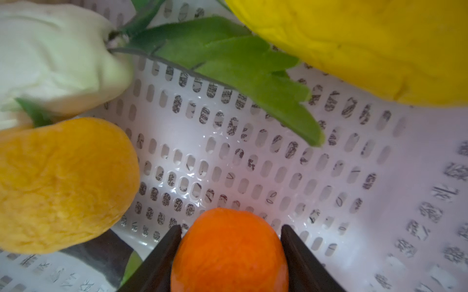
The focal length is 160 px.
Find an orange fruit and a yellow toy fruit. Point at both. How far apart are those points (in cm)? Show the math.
Orange fruit: at (229, 256), depth ≈ 6.8 cm
Yellow toy fruit: at (70, 171), depth ≈ 6.7 cm
Offset in the image plane ≈ 7.3 cm
Depth offset = 6.8 − 6.7 = 0.1 cm
Distance = √(offset in the image plane² + depth offset²) = √(7.3² + 0.1²) = 7.3 cm
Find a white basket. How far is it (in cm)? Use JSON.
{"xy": [369, 196], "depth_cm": 10.1}
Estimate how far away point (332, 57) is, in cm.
6.0
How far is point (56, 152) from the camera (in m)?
0.07
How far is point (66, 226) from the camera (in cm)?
6.9
